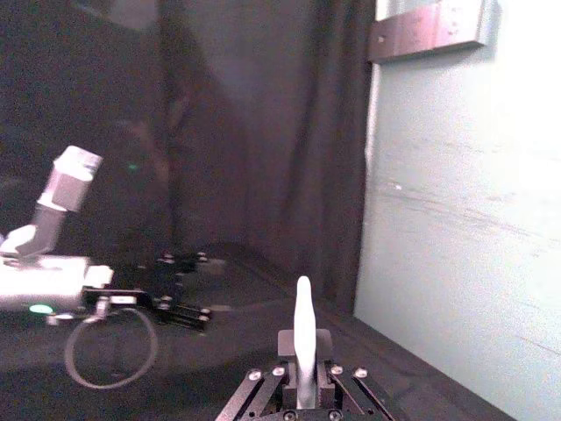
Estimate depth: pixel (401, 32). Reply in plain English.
The estimated depth of pixel (401, 32) from the camera is 76.6 centimeters.

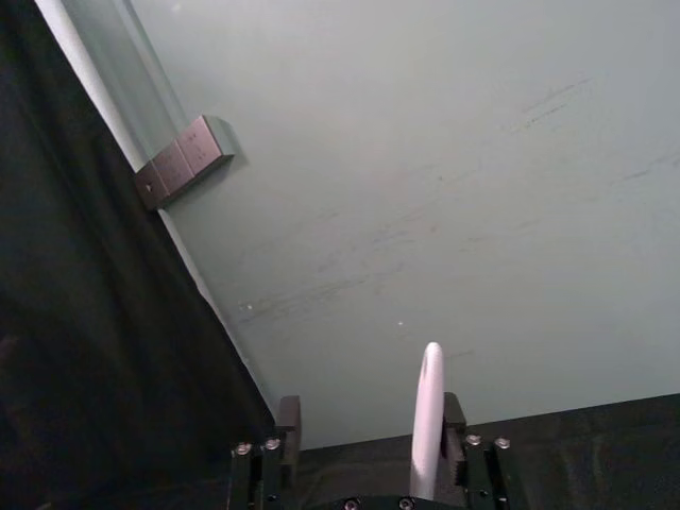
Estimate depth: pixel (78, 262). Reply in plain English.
The estimated depth of pixel (78, 262) from the camera is 87.3 centimeters.

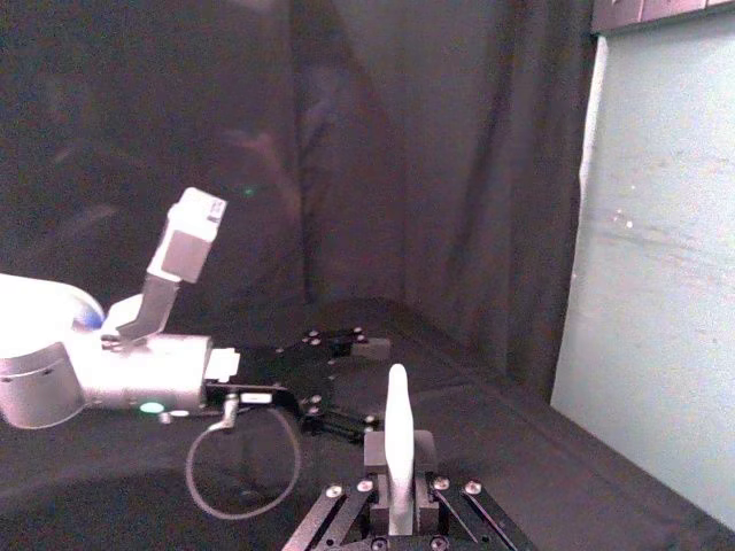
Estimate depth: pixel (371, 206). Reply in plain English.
The estimated depth of pixel (371, 206) from the camera is 83.2 centimeters.

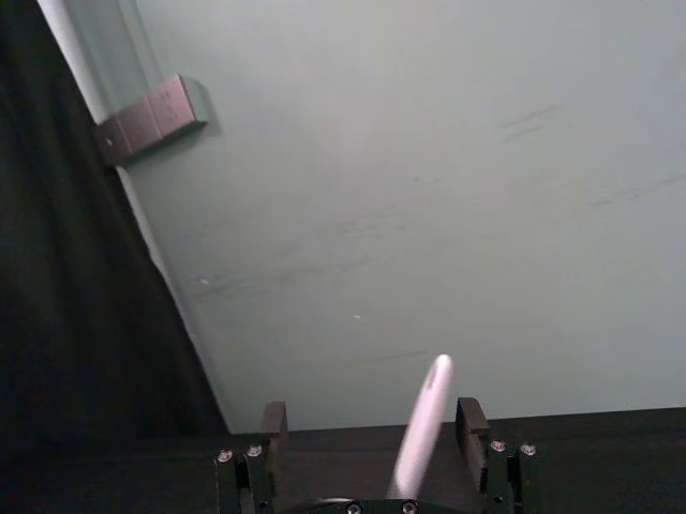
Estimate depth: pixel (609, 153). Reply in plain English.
The estimated depth of pixel (609, 153) from the camera is 59.1 centimeters.

